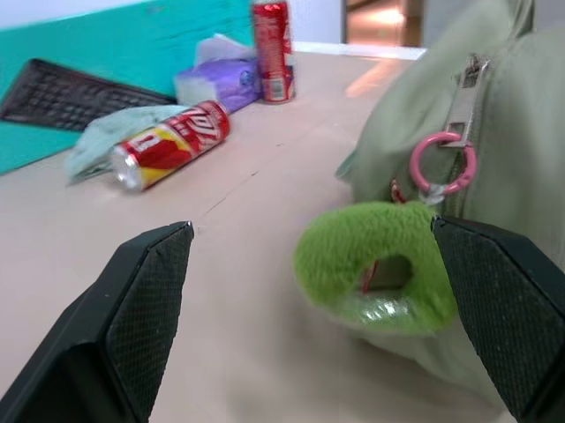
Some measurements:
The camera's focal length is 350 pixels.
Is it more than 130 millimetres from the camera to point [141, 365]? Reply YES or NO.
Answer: NO
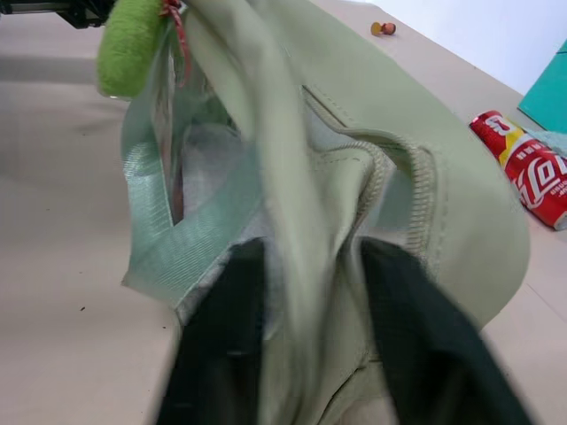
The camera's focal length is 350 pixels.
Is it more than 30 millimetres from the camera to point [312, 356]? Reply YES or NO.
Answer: YES
